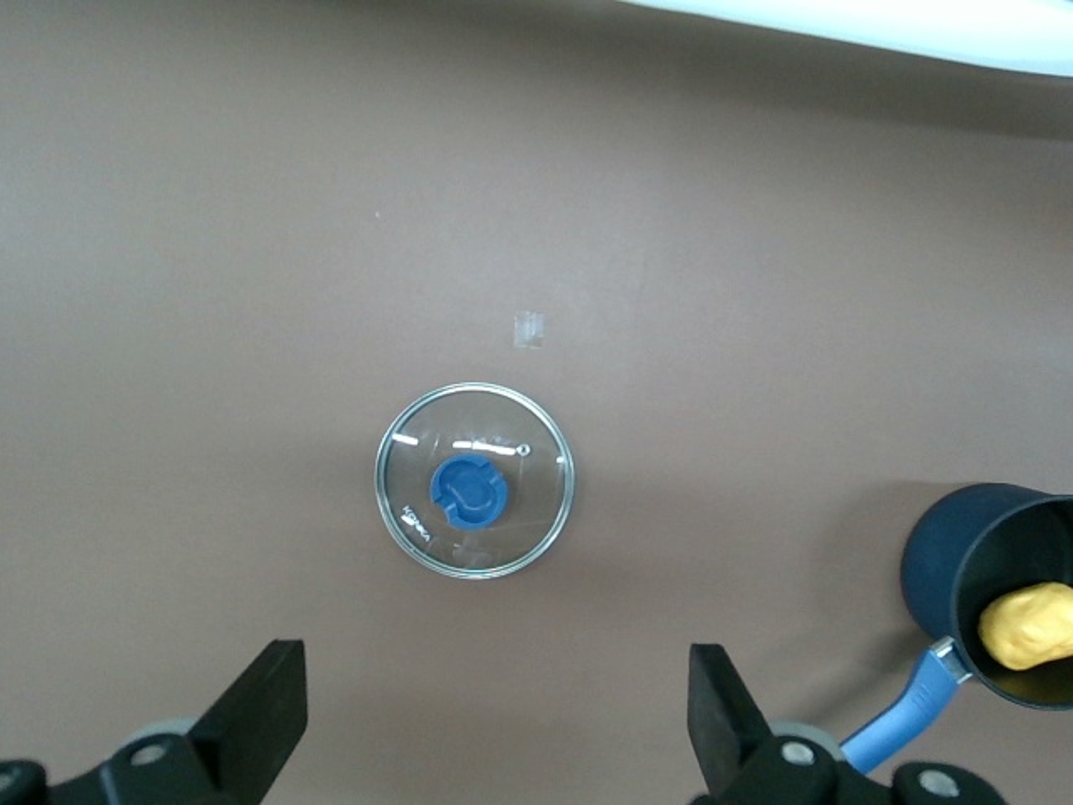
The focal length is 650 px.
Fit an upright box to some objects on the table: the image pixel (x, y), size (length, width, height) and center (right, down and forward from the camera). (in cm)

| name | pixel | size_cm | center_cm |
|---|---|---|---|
| glass pot lid | [475, 480] | [16.8, 16.7, 5.0] | [-5.3, 7.2, 54.3] |

